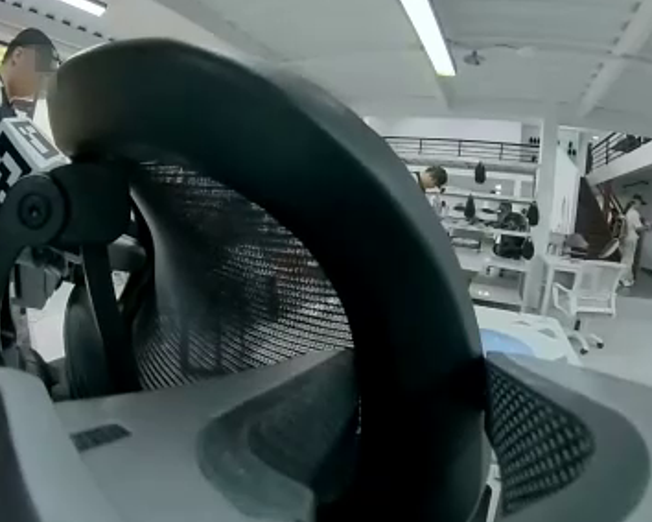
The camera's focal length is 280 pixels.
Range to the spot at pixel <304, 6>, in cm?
Maybe 202.8 centimetres.

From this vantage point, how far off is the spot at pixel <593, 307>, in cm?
It's roughly 171.2 centimetres from the lens.

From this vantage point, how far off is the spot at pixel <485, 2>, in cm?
Close to 135.2 centimetres.

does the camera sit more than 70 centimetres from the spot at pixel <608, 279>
Yes.

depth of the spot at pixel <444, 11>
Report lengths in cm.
Depth: 163.3 centimetres.

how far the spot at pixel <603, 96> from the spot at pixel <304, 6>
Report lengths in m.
About 3.551 metres apart.

